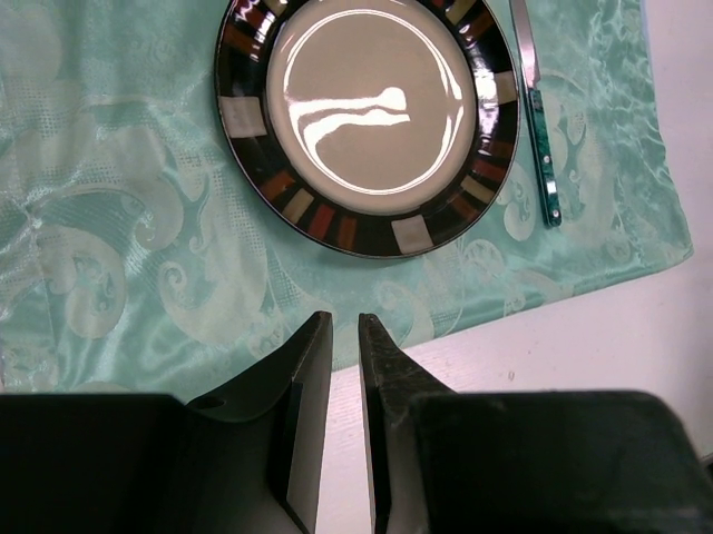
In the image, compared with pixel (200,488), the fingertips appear higher.
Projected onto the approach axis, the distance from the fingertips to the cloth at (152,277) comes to 85 millimeters.
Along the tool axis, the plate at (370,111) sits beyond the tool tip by 202 millimeters.
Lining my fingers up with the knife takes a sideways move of 139 millimeters right.
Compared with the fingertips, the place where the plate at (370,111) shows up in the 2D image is higher.
